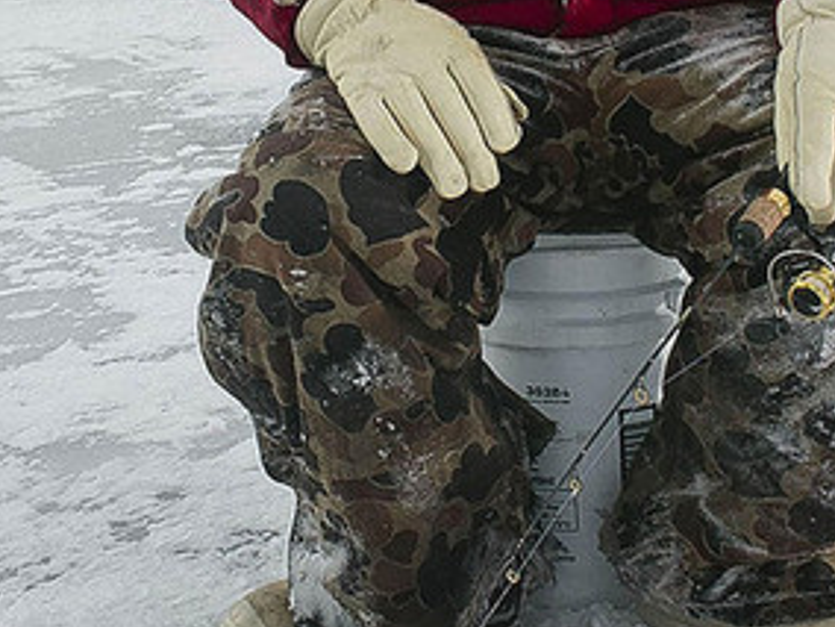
Checking: how far is the white plastic container near (586, 372) from the spot at (354, 540)? ~1.0 ft.
Checking: how far is the spot at (636, 69) from the spot at (760, 525)? ~1.4 ft.
Determine whether the white plastic container near (586, 372) is positioned at a distance of less than 10 ft from the camera. Yes.
Checking: how far is the spot at (760, 525) from my camera right now? ~5.2 ft.
What's the camera's distance to the spot at (830, 563)? ~5.4 ft.
